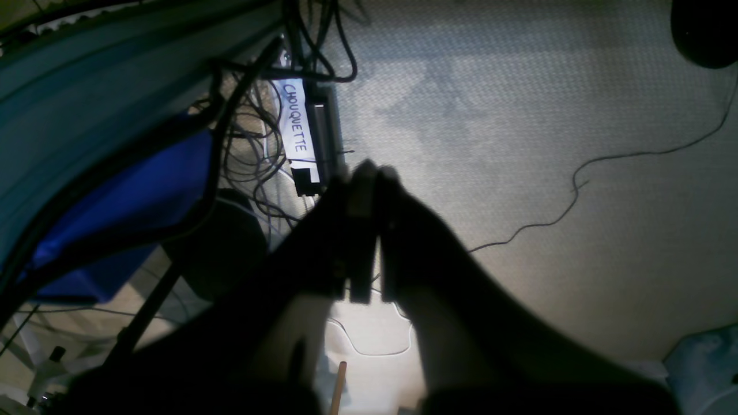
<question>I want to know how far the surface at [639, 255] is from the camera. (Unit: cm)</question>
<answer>69 cm.</answer>
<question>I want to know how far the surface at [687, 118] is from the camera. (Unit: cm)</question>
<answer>54 cm.</answer>
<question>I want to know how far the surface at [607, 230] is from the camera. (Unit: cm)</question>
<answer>65 cm.</answer>
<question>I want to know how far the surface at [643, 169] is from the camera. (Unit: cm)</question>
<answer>57 cm.</answer>
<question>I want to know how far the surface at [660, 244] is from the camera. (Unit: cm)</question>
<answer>67 cm.</answer>
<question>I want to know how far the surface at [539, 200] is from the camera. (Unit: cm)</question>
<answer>63 cm.</answer>
